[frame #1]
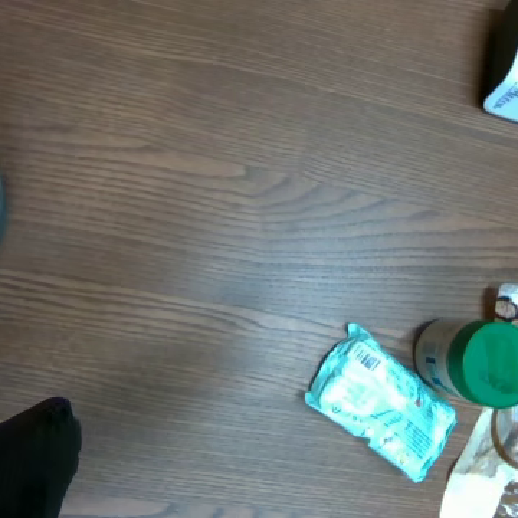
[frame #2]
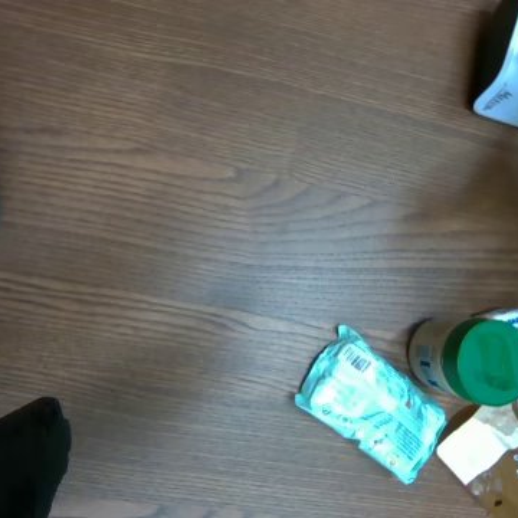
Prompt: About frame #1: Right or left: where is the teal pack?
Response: right

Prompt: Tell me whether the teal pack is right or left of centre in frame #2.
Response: right

